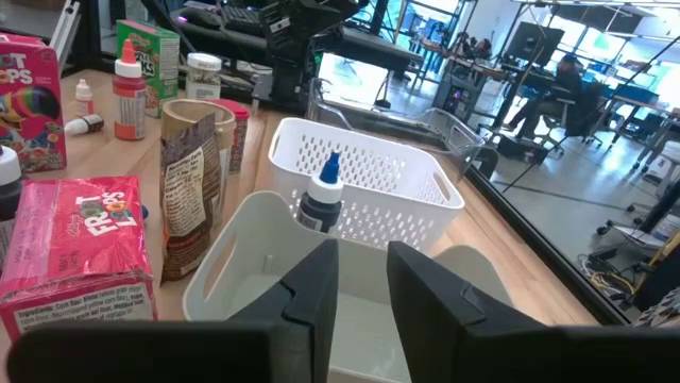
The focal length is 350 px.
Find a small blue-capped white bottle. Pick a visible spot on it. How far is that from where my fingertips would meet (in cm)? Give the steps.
Where the fingertips would meet: at (370, 252), depth ≈ 10.9 cm
Small blue-capped white bottle: at (320, 209), depth ≈ 28.2 cm
Forward = object depth - fingertip depth = 28.2 - 10.9 = 17.3 cm
Right of the fingertips ≈ -2.4 cm
Down from the fingertips ≈ -0.6 cm
Total distance = √(forward² + right² + down²) = √(17.3² + (-2.4)² + (-0.6)²) = 17.5 cm
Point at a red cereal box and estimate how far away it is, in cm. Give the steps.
Pixel: (32, 122)
Opposite edges: (32, 37), (32, 170)
Apparent size = 170 - 37 = 133 px
Real size ≈ 12.3 cm
Depth = focal length × real size / apparent size = 350 × 12.3 / 133 = 32.4 cm
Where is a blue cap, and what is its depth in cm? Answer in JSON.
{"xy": [332, 166], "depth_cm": 27.4}
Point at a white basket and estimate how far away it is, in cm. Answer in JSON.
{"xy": [402, 200], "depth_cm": 31.1}
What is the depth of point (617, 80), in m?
4.101
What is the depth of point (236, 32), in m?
1.021
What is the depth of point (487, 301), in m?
0.066
